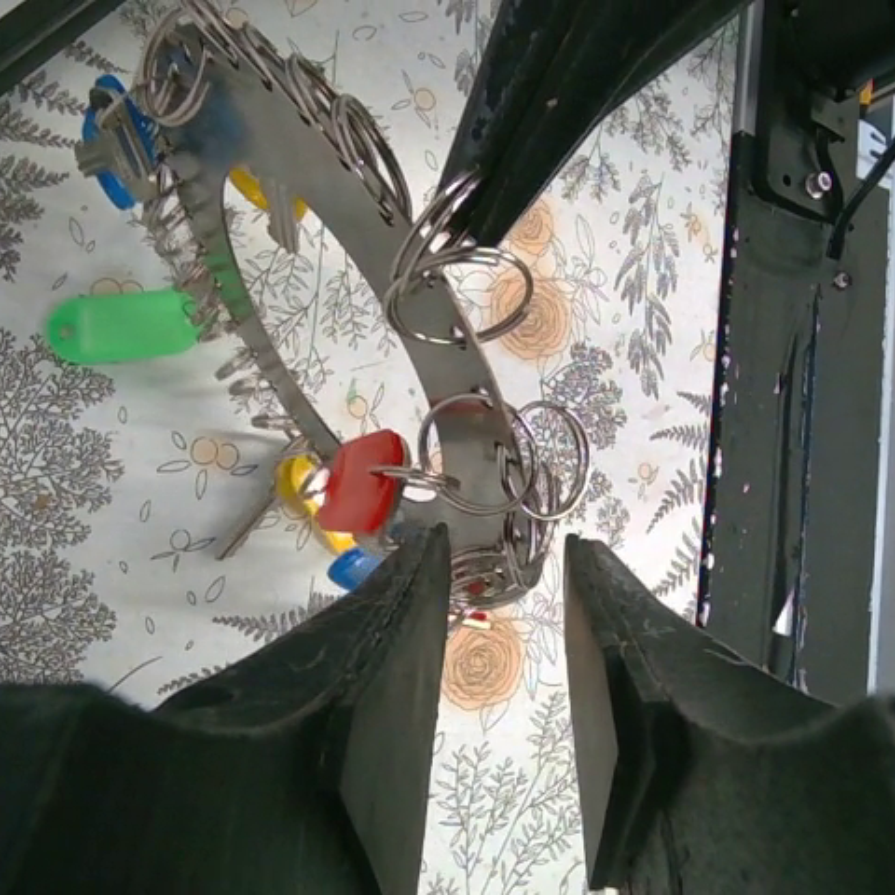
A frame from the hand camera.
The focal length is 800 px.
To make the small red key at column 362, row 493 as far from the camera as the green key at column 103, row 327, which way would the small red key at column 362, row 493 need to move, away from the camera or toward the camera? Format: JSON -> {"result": "away from the camera"}
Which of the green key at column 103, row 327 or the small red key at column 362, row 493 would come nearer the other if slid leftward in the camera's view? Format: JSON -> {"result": "the small red key"}
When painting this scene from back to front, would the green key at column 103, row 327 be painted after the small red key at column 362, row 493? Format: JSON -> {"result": "no"}
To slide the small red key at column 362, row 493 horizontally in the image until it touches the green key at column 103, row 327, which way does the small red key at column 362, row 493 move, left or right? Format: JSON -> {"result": "left"}
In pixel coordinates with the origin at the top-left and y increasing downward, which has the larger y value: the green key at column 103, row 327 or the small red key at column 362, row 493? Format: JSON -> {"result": "the small red key"}
